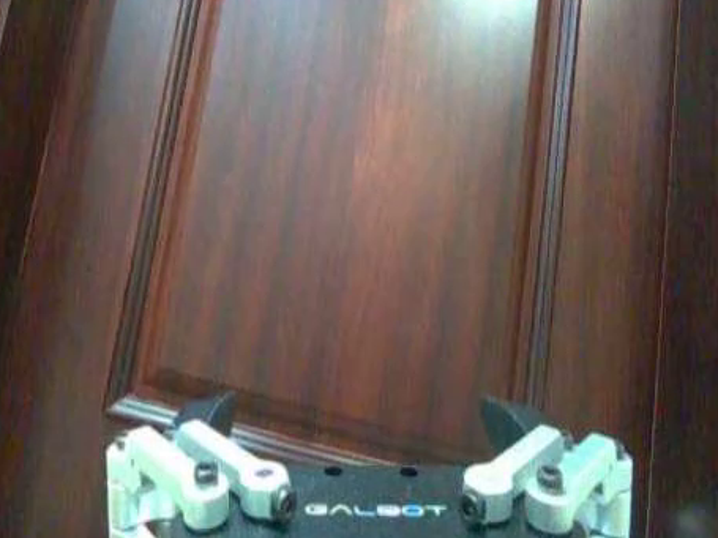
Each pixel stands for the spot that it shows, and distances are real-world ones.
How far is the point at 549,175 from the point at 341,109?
0.750 ft

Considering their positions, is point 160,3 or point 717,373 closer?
point 717,373

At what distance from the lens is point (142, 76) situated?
1.750ft

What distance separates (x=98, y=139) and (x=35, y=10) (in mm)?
106

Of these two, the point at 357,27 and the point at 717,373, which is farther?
the point at 357,27

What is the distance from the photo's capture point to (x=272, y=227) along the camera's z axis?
0.537 metres

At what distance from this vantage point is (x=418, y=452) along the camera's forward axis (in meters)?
0.522

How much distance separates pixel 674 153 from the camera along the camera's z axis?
55.3 centimetres

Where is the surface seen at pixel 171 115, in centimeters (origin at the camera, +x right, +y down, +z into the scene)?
(-20.1, -12.2, 53.6)

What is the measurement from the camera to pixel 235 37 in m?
0.553

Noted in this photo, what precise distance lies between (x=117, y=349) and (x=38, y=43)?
23.5 cm

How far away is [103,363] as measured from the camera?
0.504 meters

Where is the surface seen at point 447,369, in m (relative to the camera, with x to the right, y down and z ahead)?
(0.088, 0.076, 0.532)

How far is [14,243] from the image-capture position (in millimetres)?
482

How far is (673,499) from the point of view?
0.492 metres

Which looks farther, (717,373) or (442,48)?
(442,48)

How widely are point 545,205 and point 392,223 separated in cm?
16.3

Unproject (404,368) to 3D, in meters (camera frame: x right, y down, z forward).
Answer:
(0.045, 0.075, 0.531)

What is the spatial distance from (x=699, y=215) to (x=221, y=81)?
49.1cm

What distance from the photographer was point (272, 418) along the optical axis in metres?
0.519
